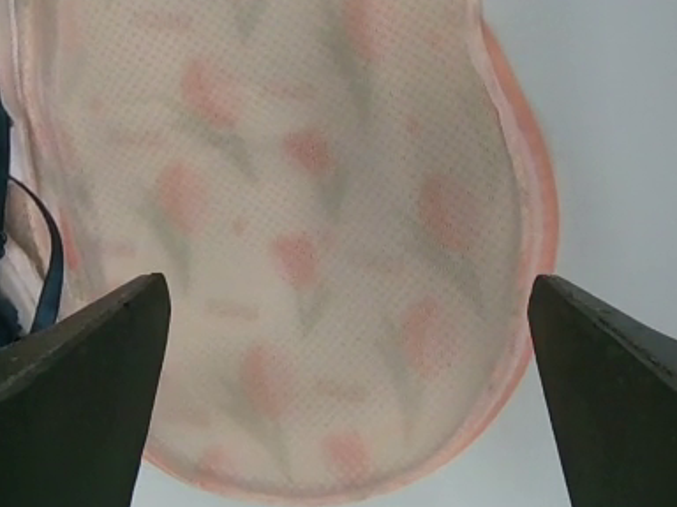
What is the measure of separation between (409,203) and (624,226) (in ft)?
0.262

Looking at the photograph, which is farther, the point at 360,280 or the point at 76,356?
the point at 360,280

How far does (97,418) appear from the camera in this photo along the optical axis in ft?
0.370

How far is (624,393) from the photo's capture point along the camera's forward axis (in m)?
0.102

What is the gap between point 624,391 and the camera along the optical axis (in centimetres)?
10.1

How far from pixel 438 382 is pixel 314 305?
57 mm

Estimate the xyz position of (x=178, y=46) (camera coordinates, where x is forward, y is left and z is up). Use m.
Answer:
(0.269, 0.062, 0.081)

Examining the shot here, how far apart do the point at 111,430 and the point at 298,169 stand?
166 mm

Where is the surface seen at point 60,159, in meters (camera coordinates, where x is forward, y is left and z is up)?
(0.282, 0.112, 0.039)

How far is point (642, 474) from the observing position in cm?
9.6

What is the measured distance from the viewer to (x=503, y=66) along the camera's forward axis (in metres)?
0.251

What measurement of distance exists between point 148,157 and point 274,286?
0.072 meters

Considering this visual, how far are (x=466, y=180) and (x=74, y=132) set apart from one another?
0.156 metres

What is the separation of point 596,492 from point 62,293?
0.234m

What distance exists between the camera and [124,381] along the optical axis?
0.408 feet

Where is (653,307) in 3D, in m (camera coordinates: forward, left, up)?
(0.259, -0.118, -0.020)

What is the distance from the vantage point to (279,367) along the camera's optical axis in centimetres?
28.6

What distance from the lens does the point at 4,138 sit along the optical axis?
282 mm

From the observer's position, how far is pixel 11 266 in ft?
0.941

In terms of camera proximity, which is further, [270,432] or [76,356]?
[270,432]
